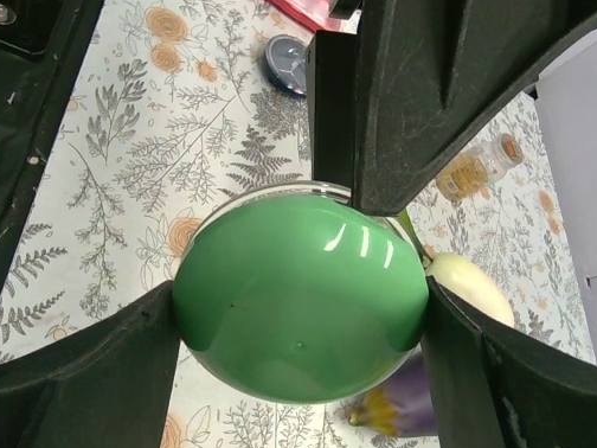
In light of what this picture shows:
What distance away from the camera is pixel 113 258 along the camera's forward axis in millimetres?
330

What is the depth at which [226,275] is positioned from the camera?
0.368ft

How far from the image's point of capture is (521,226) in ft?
2.14

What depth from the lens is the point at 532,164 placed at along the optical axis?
747 millimetres

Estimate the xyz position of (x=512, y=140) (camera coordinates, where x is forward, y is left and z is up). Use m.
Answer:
(0.523, -0.243, 0.095)

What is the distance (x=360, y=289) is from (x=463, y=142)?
0.157ft

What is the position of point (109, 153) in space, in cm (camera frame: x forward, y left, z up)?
(36.0, 14.5, 5.4)

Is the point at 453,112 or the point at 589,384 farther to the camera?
the point at 453,112

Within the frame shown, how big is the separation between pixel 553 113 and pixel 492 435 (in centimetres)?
88.6

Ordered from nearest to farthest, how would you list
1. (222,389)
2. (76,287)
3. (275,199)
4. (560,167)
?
(275,199)
(76,287)
(222,389)
(560,167)

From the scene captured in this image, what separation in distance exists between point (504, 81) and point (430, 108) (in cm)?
2.3

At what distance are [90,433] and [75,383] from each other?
12 millimetres

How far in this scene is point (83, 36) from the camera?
0.39m

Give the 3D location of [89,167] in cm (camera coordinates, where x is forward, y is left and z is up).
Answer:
(34.6, 15.5, 4.2)

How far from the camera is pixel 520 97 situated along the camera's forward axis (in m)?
0.82

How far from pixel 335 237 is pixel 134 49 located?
37.1cm

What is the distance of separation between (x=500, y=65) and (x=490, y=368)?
0.08 metres

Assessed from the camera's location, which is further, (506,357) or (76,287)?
(76,287)

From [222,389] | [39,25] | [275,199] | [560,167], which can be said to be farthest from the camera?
[560,167]

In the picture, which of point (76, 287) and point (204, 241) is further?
point (76, 287)

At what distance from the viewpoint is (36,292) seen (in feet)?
0.97

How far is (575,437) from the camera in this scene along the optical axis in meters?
0.06

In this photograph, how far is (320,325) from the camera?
0.12 metres
